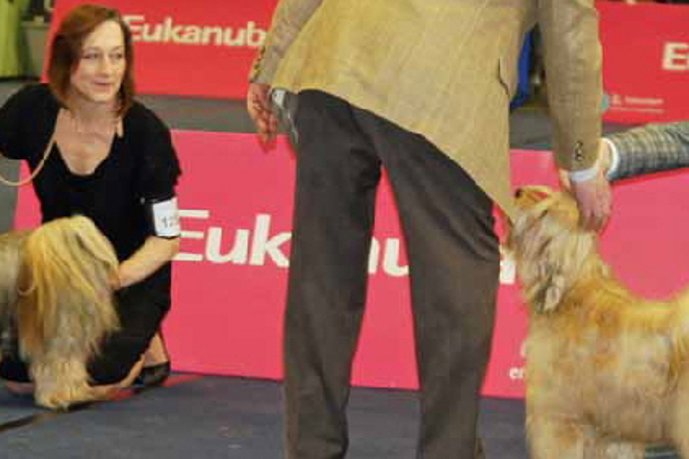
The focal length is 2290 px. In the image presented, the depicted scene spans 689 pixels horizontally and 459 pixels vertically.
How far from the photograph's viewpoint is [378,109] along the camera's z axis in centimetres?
397

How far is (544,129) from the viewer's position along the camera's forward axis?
10844mm

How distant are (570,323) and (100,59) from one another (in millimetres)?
1390

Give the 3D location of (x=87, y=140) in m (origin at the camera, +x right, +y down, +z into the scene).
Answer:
(-0.58, -0.20, 5.19)

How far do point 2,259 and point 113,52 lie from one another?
20.3 inches

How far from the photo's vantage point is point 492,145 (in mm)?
4029

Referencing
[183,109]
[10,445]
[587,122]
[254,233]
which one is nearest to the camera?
[587,122]

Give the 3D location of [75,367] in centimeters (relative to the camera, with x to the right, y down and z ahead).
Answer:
(-59, 30, 507)

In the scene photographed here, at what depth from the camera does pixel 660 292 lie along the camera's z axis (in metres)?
5.18

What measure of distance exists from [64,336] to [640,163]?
4.48 ft

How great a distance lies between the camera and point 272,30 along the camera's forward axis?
4199 millimetres

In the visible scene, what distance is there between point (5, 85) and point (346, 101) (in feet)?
28.1

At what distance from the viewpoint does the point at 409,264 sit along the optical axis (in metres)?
4.08

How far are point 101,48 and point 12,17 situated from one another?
7780 millimetres

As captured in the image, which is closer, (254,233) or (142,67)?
(254,233)

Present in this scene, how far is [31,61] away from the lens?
12.7 m

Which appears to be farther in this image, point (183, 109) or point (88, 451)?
point (183, 109)

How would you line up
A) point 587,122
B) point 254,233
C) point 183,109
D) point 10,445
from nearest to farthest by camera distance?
1. point 587,122
2. point 10,445
3. point 254,233
4. point 183,109

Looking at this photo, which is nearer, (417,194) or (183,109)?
(417,194)

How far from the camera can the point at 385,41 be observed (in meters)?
4.00

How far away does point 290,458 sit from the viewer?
4.24 m

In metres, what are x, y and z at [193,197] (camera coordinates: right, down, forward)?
(-0.37, -0.08, 5.65)

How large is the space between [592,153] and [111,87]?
57.5 inches
